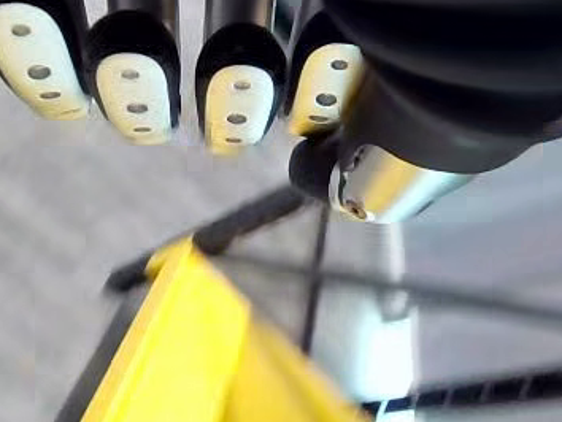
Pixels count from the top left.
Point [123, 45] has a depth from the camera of 10.1 centimetres.
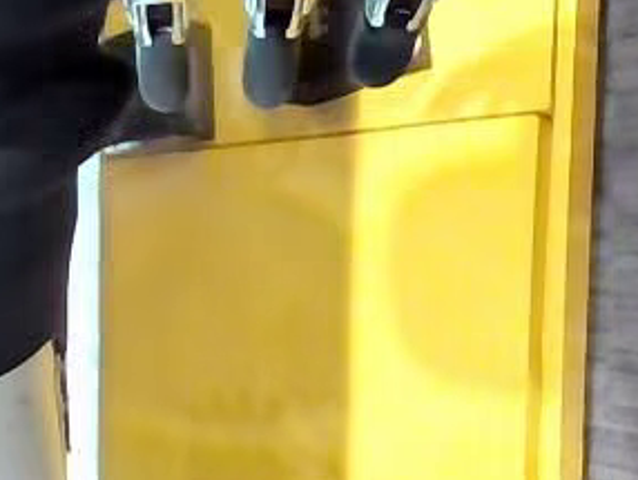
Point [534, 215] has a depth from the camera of 46.3 centimetres.
